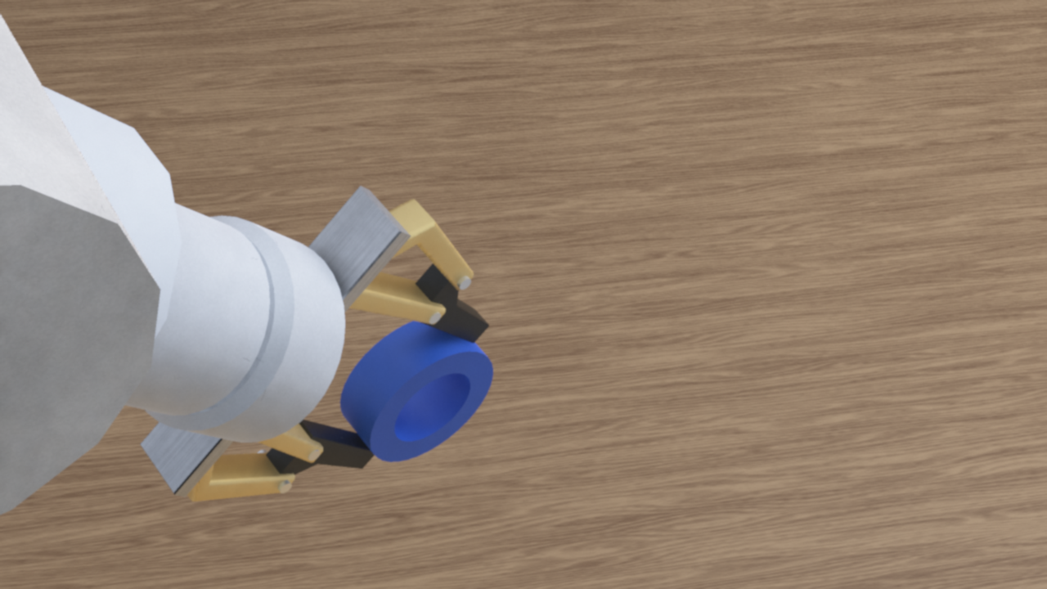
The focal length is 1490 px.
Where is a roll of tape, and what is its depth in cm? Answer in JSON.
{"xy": [402, 378], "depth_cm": 49.7}
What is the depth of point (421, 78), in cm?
207.0
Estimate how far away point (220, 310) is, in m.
0.388
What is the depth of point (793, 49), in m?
2.162
